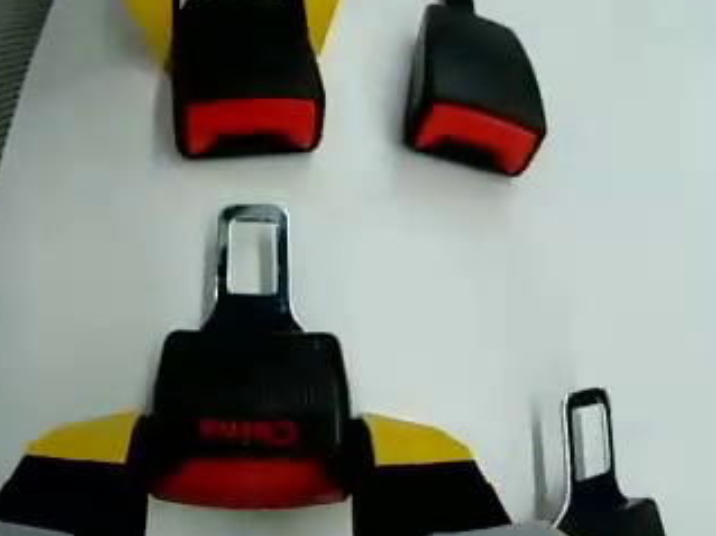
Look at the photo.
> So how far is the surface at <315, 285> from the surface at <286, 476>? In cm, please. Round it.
7 cm
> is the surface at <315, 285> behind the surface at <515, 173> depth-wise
no
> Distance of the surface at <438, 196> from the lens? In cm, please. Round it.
18 cm
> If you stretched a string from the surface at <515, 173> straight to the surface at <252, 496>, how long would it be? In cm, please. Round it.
15 cm
